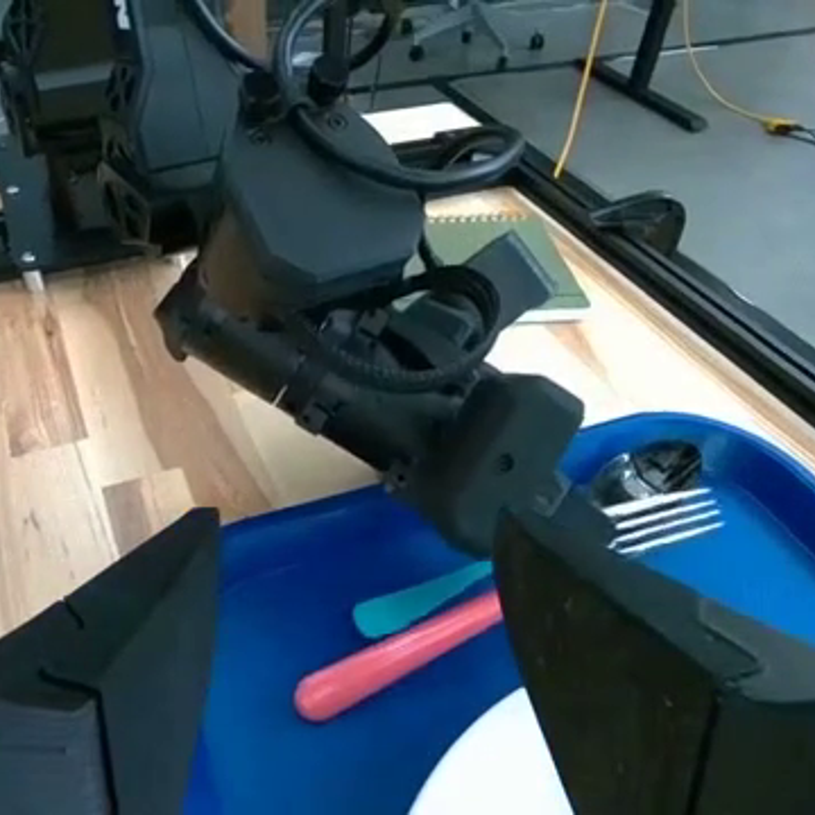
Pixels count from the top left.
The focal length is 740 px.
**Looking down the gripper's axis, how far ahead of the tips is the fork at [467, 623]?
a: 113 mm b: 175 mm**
b

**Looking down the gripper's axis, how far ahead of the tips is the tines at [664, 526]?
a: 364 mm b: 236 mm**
b

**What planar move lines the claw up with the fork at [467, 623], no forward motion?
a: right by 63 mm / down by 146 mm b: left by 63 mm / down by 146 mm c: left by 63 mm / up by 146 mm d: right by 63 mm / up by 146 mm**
a

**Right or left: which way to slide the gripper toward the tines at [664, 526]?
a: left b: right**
b

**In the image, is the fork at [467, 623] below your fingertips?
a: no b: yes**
b

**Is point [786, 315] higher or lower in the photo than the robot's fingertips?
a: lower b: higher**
b

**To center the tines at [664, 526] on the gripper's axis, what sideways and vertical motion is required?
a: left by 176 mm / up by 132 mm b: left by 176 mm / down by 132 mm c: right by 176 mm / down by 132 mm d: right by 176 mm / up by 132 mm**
c

